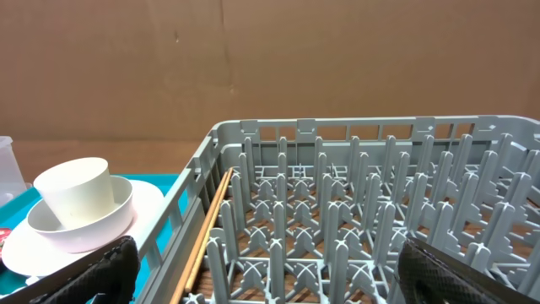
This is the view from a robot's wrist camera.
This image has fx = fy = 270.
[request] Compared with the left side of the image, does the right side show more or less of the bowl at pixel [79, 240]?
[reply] Less.
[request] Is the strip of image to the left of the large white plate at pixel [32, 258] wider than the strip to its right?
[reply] No.
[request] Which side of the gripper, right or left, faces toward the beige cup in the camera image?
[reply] Left.
